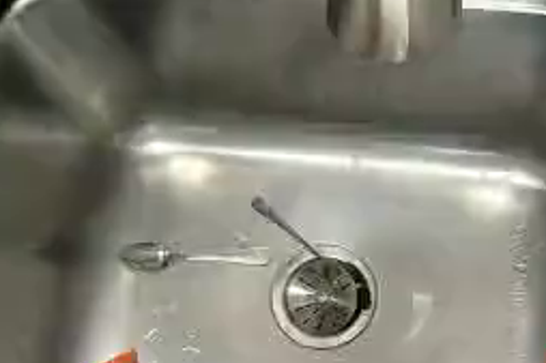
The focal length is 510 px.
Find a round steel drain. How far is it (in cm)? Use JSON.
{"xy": [323, 297], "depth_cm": 53.6}
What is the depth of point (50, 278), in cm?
44.8
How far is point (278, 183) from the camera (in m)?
0.564
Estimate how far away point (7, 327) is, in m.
0.401
